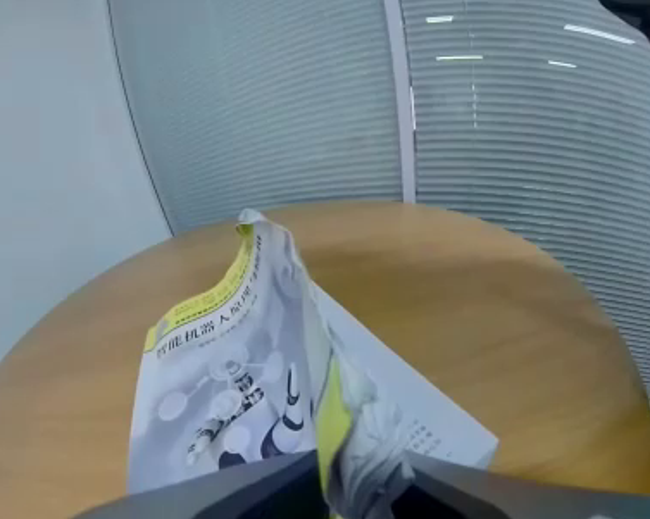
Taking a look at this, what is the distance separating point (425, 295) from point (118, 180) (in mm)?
1422

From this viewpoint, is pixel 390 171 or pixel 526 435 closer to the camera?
pixel 526 435

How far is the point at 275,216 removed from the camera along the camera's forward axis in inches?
26.71

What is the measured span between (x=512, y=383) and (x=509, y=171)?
64.4 centimetres

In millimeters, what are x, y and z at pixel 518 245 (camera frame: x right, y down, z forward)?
(283, -34, 337)

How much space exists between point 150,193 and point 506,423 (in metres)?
1.459

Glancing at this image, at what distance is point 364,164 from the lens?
0.749 metres

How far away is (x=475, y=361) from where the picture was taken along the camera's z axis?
16.5cm

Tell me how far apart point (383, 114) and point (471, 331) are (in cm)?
65.6

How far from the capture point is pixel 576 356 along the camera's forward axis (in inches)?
5.69

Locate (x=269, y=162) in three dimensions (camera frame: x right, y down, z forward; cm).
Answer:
(-18.0, -32.1, 86.8)

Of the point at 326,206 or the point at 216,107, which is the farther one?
the point at 216,107

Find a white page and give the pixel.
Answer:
[421,419]

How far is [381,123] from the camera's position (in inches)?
26.96

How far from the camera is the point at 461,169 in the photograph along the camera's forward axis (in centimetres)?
64.2

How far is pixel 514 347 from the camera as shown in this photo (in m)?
0.168

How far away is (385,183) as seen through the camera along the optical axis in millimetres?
746

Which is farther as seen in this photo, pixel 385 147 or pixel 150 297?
pixel 385 147
